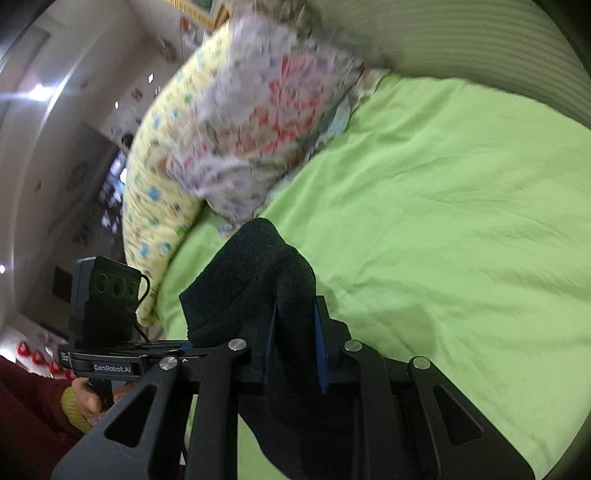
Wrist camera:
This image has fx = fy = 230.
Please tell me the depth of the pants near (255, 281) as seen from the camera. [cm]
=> Seen from the camera, the pants near (255, 281) lies at a depth of 11.7 cm.
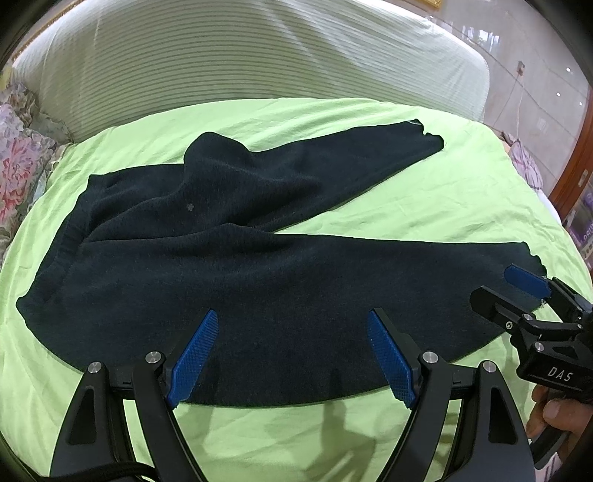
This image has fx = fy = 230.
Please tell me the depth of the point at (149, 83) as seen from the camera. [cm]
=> Seen from the camera, the point at (149, 83) lies at a depth of 34.2 cm.
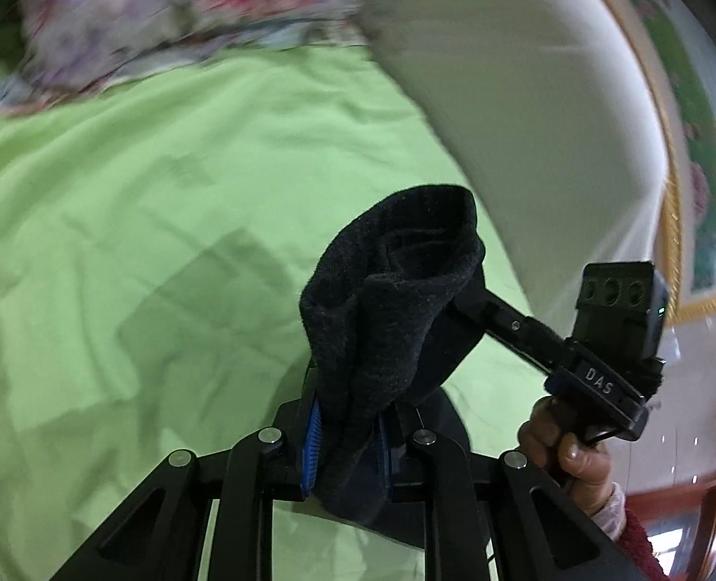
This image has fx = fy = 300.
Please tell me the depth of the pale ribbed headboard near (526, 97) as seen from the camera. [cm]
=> Seen from the camera, the pale ribbed headboard near (526, 97) lies at a depth of 31.0 cm.
